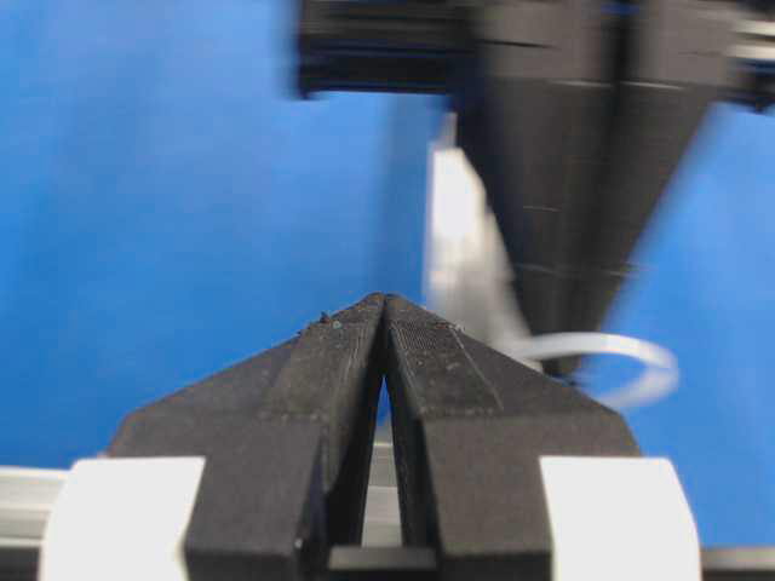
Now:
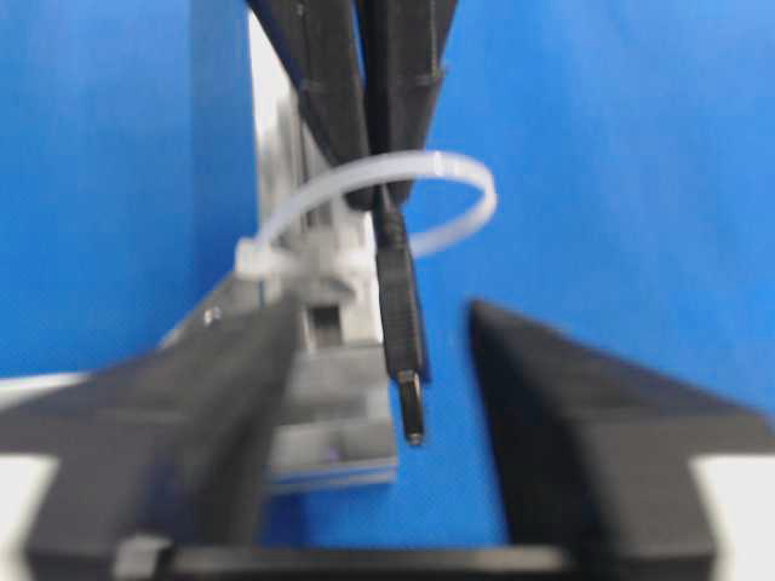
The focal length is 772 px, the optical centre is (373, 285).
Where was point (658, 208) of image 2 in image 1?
out of view
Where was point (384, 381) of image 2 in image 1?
hidden
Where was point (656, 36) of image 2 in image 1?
out of view
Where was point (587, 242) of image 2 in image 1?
[714, 429]
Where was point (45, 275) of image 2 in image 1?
hidden
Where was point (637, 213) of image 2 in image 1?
[760, 408]
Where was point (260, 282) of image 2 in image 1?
hidden
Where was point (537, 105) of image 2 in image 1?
[670, 299]
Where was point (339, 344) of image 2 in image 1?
hidden
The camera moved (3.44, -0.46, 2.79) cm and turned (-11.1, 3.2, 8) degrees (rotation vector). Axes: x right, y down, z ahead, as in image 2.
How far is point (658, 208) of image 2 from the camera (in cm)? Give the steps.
In image 1: out of view, so can't triangulate
Depth ≈ 23.4 cm
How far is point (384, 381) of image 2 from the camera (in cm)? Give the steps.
In image 1: hidden, so can't triangulate
Depth ≈ 18.3 cm
